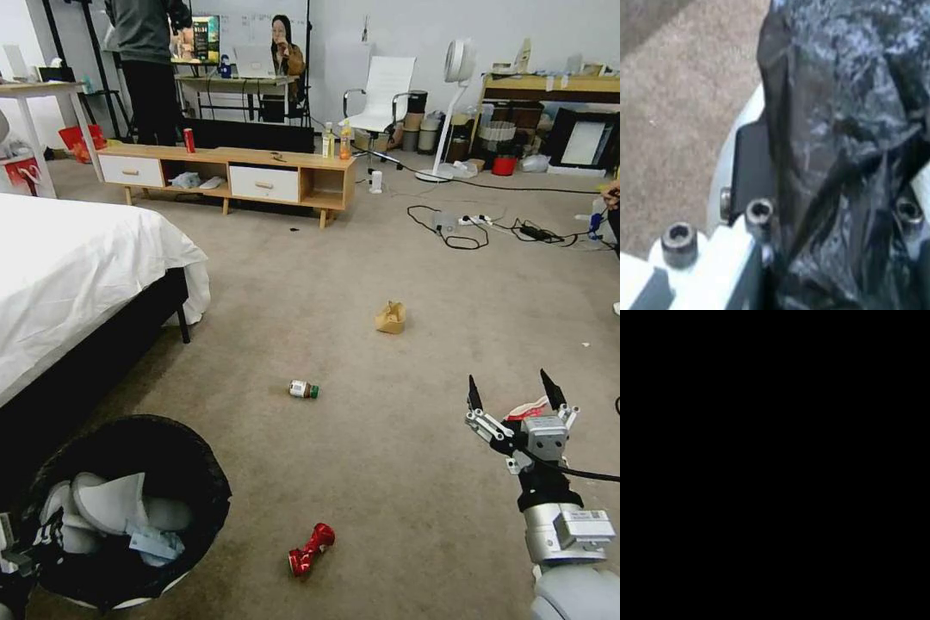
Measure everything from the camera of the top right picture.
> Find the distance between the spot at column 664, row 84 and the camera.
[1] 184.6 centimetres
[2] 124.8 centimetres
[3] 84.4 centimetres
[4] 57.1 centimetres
4
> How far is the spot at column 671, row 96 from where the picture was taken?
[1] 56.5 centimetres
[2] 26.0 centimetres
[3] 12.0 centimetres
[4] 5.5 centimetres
1
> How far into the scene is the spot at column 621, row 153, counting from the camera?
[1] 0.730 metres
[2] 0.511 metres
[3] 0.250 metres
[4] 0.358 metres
2
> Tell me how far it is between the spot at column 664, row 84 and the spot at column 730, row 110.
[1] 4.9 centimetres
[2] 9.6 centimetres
2
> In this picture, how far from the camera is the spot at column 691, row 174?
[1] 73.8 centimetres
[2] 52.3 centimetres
2
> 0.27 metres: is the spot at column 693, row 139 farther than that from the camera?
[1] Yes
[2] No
1
